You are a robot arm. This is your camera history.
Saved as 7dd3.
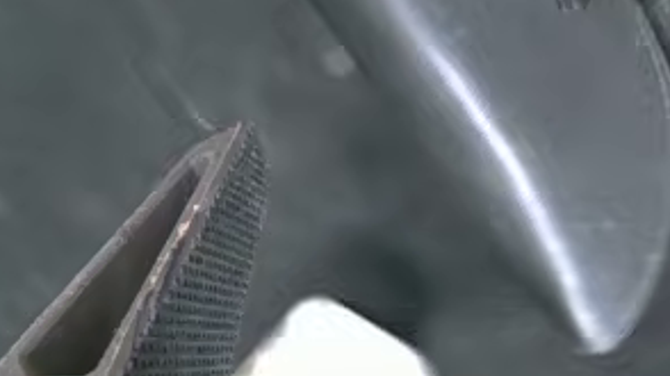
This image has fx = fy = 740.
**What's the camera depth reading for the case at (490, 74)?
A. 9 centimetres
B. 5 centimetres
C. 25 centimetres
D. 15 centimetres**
D. 15 centimetres

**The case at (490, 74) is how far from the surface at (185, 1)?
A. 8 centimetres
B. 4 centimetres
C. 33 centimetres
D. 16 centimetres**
A. 8 centimetres

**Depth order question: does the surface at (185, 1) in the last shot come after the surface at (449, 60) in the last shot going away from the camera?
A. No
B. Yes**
B. Yes

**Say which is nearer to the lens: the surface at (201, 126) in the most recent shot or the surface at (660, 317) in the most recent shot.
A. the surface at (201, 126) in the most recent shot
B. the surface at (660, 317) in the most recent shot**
A. the surface at (201, 126) in the most recent shot

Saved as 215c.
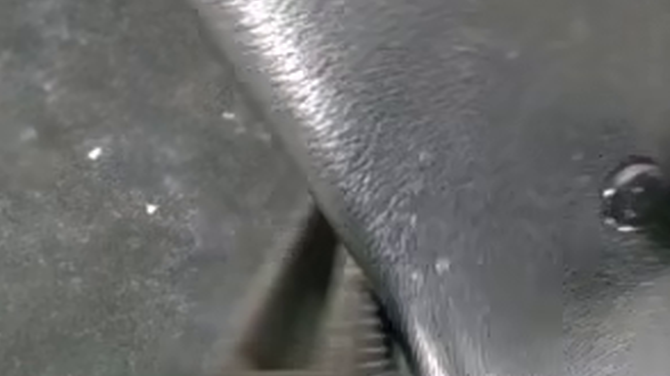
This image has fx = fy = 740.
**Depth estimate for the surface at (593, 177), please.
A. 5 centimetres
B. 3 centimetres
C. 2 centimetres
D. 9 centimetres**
D. 9 centimetres

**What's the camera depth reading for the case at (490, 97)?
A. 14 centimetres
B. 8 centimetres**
B. 8 centimetres

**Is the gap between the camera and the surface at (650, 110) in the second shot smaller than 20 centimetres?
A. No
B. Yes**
B. Yes

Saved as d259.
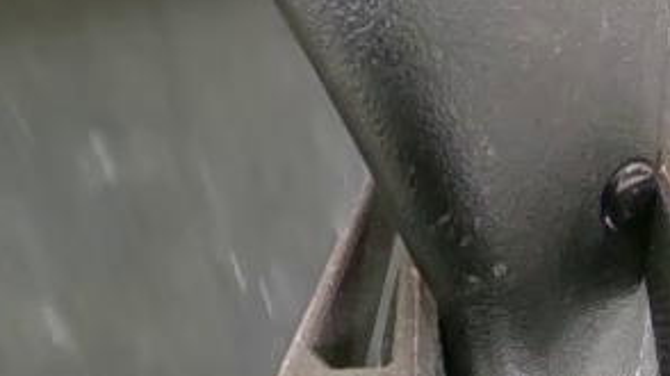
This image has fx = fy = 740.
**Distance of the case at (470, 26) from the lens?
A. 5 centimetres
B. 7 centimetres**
B. 7 centimetres

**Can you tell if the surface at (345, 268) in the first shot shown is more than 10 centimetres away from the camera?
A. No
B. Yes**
B. Yes

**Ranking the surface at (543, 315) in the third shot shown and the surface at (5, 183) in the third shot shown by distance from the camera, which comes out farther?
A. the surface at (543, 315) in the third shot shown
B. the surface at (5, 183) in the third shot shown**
B. the surface at (5, 183) in the third shot shown

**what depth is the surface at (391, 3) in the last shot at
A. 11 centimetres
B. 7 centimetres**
B. 7 centimetres

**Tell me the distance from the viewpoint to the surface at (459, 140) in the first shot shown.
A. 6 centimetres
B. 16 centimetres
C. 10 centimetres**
B. 16 centimetres

